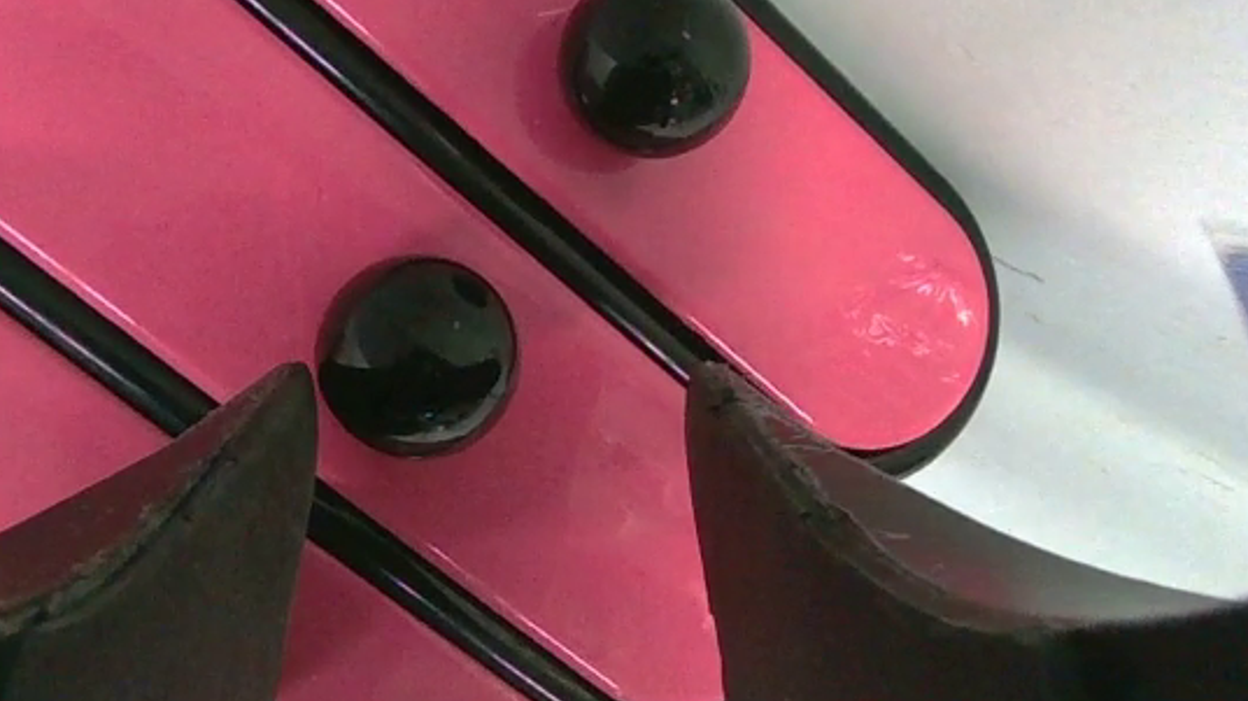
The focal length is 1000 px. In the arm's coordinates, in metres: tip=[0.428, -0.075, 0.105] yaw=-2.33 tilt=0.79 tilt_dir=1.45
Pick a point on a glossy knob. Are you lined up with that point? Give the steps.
Glossy knob: at (653, 43)
Where the gripper would land if lowered straight down: (499, 374)
Gap right in the image: about -0.012 m (as if seen from straight overhead; perspective puts the point's pixel right of the landing spot)
Gap up in the image: about 0.012 m
Image right, in the arm's axes = (cos(yaw), sin(yaw)) = (cos(-2.33), sin(-2.33)) = (-0.688, -0.725)
Image up, in the arm's axes = (-sin(yaw), cos(yaw)) = (0.725, -0.688)
Move = gap right * image right + gap up * image up = -0.012 * (-0.688, -0.725) + 0.012 * (0.725, -0.688) = (0.017, 0.000) m
New position = tip + move = (0.428, -0.075) + (0.017, 0.000) = (0.445, -0.075) m
Distance to move = sqrt(0.017^2 + 0.000^2) = 0.017 m
Lined up (within 0.02 m)? 0.017 < 0.02, so yes
